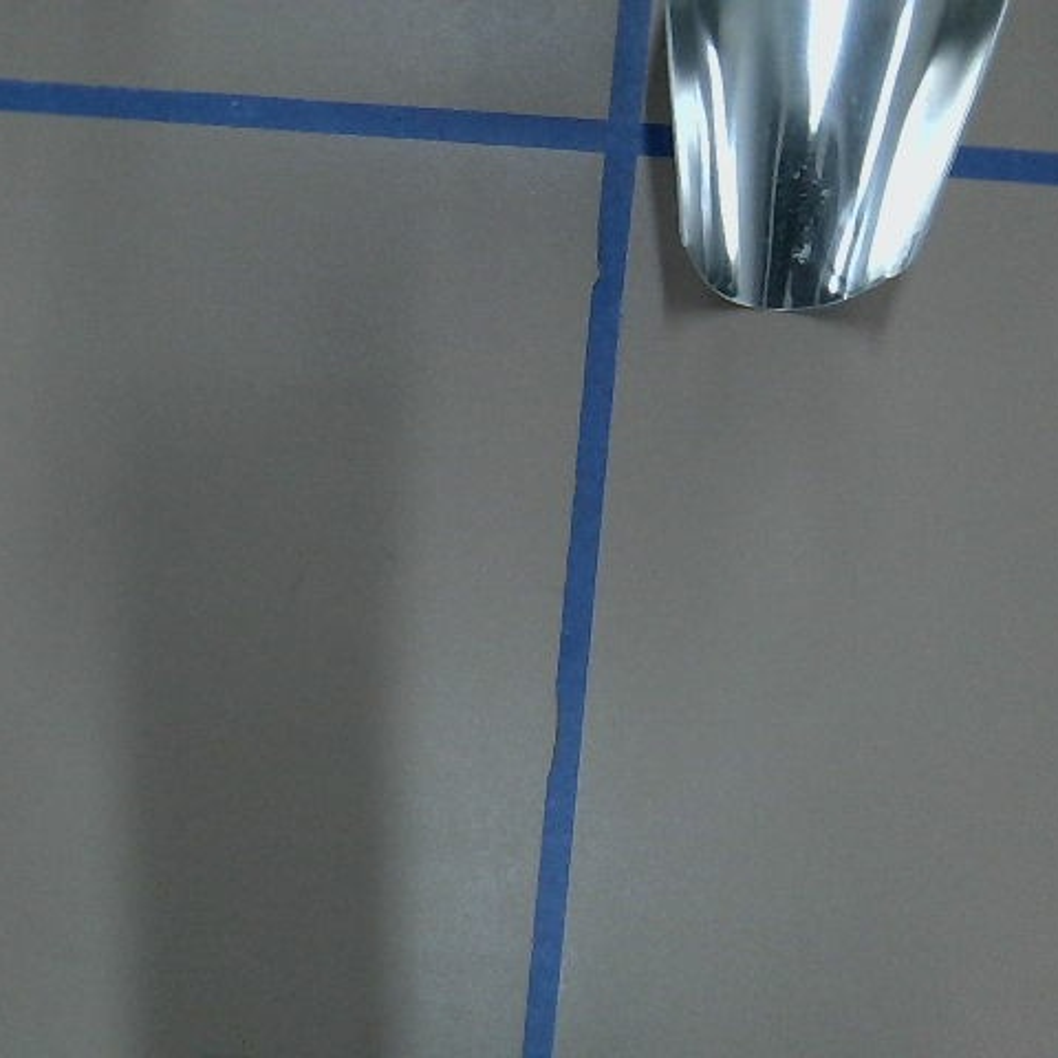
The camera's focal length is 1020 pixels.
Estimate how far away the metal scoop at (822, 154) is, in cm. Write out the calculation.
Physical span ≈ 7.7 cm
Edges: (677, 154), (953, 154)
Apparent span = 953 − 677 = 276 px
Distance from the camera = focal length × physical span / apparent span = 1020 × 7.7 / 276 = 28.5 cm
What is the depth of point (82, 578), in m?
0.34
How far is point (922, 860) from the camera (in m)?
0.33
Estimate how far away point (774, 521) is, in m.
0.33
